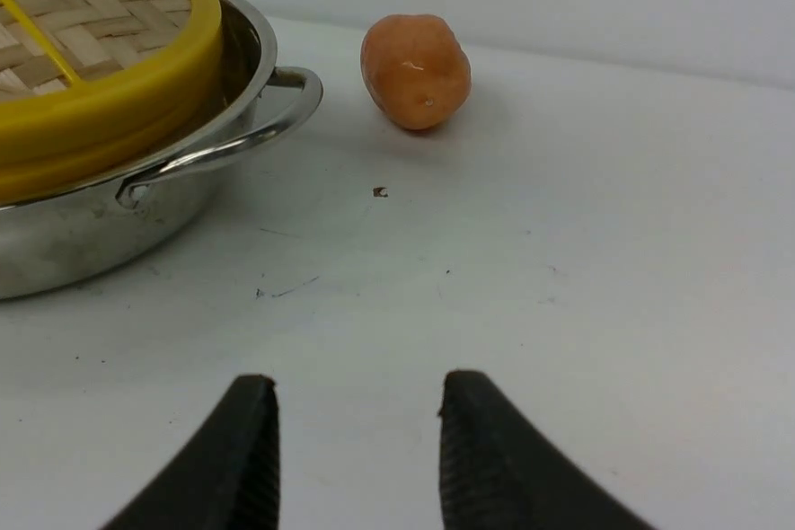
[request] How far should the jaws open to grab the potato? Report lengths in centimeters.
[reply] It measures about 5.3 cm.
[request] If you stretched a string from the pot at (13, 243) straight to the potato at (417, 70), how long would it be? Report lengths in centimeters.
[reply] Best guess: 21.3 cm.
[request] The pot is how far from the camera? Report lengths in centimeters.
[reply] Estimated at 30.1 cm.
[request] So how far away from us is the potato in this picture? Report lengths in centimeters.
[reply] The potato sits about 41.1 cm away.
